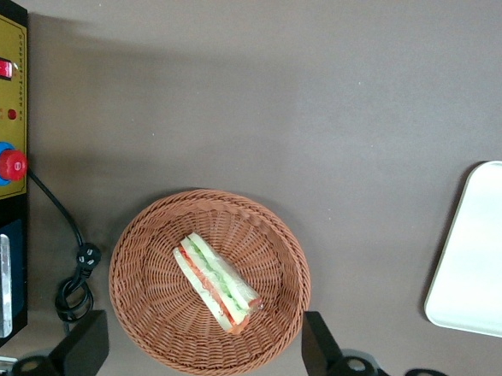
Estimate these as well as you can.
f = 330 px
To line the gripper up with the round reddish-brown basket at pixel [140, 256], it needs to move 12.7 cm to the left.
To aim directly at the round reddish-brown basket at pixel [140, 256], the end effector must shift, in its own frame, down.
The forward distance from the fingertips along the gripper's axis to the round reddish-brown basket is 33.9 cm.
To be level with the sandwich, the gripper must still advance 25.8 cm.
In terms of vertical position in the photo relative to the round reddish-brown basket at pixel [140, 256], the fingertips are further down.
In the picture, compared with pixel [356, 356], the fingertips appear higher.
